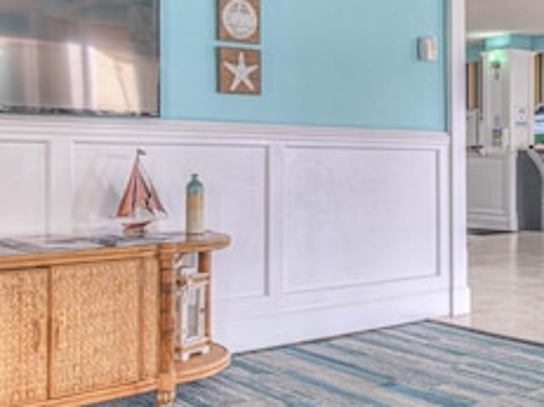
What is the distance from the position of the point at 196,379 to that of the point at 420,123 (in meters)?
2.14

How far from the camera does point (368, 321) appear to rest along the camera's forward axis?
4.66 m

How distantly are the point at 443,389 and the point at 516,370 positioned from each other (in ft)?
1.49

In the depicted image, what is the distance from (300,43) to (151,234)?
53.1 inches

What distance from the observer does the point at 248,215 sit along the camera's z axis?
424 cm

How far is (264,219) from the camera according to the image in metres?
4.29

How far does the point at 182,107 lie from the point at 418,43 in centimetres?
159

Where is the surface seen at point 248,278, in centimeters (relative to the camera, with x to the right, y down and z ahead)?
(-10, 38, 426)

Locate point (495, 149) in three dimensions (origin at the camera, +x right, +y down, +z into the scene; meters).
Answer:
(3.12, -0.75, 10.91)

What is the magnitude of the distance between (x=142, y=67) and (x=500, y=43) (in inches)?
326

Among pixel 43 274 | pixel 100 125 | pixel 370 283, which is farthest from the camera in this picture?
pixel 370 283

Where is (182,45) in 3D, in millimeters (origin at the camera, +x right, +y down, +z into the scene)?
(-417, -770, 4025)

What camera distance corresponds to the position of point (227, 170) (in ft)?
13.6

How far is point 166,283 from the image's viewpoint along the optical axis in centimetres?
341

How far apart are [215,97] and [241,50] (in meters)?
0.28

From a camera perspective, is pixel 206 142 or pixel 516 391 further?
pixel 206 142

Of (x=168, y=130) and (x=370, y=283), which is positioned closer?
(x=168, y=130)

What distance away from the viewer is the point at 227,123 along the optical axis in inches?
163

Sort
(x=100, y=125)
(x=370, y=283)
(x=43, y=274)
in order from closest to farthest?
(x=43, y=274), (x=100, y=125), (x=370, y=283)

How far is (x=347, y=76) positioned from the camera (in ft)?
14.9

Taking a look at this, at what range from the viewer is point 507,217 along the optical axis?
10799 millimetres

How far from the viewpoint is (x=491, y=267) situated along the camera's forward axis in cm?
723

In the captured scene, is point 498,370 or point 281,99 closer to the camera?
point 498,370
